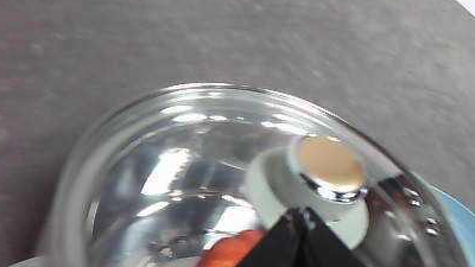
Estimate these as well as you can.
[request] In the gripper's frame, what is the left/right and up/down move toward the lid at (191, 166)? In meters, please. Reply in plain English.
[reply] Move the gripper 0.074m left and 0.090m down.
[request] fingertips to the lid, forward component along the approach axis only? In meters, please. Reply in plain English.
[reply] 0.220m more.
